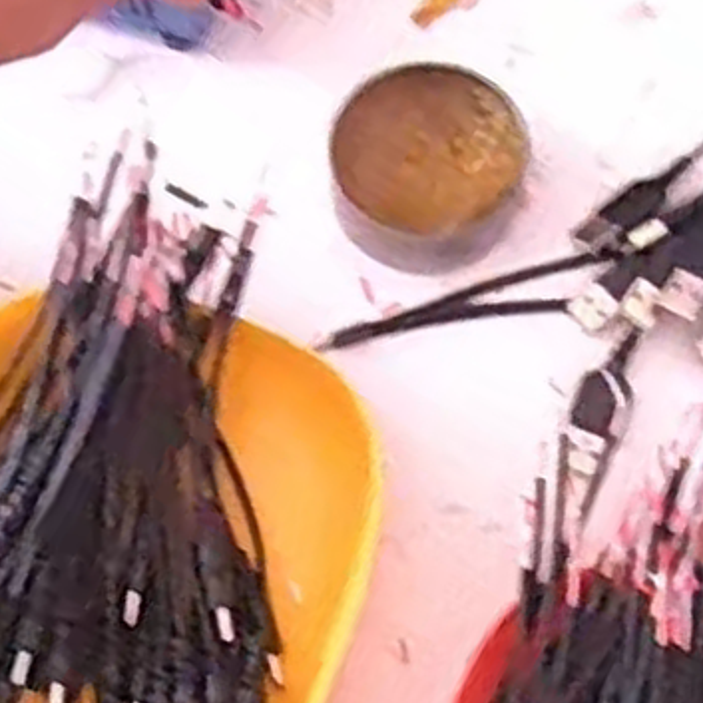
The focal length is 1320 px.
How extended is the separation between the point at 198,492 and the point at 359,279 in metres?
0.092

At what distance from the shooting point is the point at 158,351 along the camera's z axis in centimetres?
38.1

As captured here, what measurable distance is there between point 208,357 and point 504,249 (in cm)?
10.5

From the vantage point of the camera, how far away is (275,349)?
413 mm

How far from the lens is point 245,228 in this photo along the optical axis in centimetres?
38.7

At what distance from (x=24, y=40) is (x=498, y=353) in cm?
18.2

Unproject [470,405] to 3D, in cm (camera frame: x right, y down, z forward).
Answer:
(3.7, 1.7, 41.4)

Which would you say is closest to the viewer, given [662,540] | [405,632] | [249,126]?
[662,540]

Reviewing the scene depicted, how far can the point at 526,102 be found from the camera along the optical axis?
44.8 cm

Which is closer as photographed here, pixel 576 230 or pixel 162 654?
pixel 162 654

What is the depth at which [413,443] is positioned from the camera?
0.411 meters

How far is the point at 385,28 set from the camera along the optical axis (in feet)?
1.517

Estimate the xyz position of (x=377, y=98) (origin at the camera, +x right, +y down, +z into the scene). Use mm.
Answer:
(8, -82, 423)

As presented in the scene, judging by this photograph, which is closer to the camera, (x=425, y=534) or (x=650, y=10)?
(x=425, y=534)

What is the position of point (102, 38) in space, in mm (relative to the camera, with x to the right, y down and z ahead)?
(-86, -108, 452)

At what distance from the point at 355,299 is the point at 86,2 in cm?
14.8

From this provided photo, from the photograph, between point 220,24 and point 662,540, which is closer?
point 662,540

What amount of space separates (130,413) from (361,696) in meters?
0.104

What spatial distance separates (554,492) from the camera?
0.360 meters

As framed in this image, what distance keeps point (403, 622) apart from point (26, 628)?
106mm

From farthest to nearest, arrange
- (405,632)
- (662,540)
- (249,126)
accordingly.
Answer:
(249,126), (405,632), (662,540)

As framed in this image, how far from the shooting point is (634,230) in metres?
0.416

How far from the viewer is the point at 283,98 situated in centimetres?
45.3
